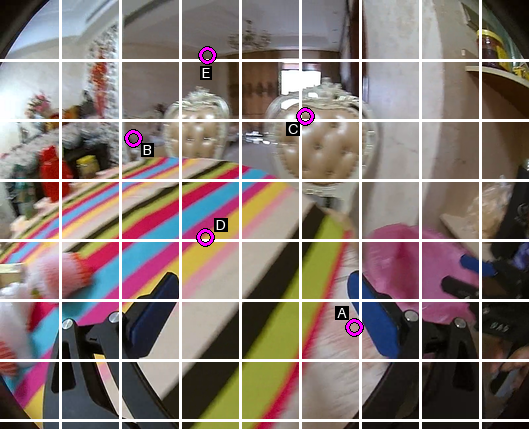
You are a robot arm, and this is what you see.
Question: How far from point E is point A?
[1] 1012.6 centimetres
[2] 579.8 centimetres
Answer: [2]

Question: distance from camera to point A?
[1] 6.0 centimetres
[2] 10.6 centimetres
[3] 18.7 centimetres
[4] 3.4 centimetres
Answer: [3]

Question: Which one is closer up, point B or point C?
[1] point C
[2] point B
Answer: [1]

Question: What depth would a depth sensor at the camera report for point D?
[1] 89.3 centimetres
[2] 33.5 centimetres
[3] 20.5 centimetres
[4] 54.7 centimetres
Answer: [2]

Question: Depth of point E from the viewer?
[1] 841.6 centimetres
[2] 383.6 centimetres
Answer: [2]

